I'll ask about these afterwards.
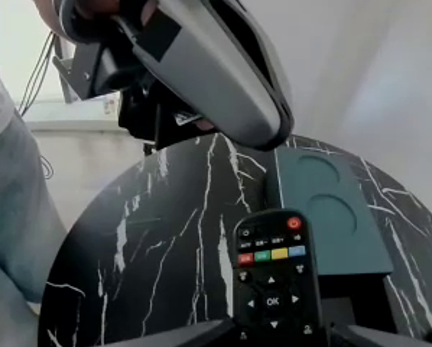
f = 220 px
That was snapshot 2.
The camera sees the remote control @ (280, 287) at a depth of 89 mm.
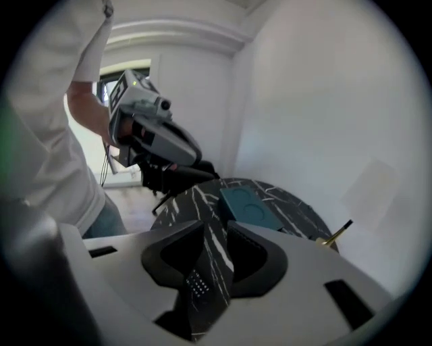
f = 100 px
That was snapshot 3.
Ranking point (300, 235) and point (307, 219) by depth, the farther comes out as point (307, 219).
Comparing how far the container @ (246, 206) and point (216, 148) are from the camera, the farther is point (216, 148).
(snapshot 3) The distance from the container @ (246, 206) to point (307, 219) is 357 mm.
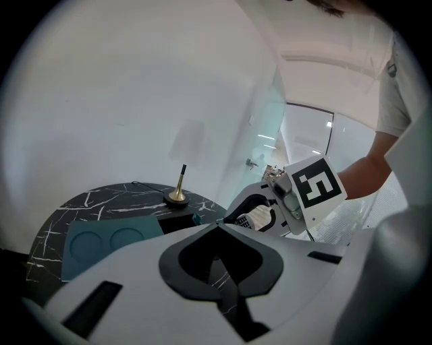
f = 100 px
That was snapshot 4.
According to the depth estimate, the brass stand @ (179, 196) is 477 mm from the camera.
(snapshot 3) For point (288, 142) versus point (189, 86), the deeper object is point (189, 86).
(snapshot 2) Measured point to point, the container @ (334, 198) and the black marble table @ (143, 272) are 290 mm apart.
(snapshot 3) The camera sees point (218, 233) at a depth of 323 mm.
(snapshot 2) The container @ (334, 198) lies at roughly 293 mm from the camera.
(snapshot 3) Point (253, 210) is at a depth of 346 mm.
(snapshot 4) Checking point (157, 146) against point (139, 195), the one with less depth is point (139, 195).
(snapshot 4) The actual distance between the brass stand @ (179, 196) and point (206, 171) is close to 399 mm.
